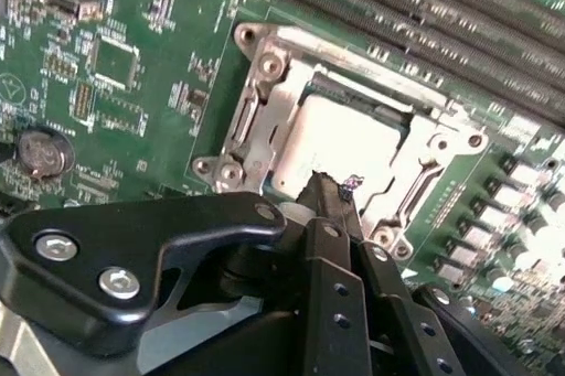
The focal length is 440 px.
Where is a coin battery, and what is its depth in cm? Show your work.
Position in the image: (39, 151)
Opposite edges: (16, 153), (74, 153)
Span in the image = 74 - 16 = 58 px
True span: about 2.5 cm
Depth = focal length * true span / span in the image = 440 * 2.5 / 58 = 19.0 cm
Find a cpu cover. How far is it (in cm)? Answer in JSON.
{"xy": [254, 99], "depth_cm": 16.3}
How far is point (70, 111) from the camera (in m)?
0.180
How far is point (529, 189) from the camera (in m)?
0.175
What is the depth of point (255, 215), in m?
0.110
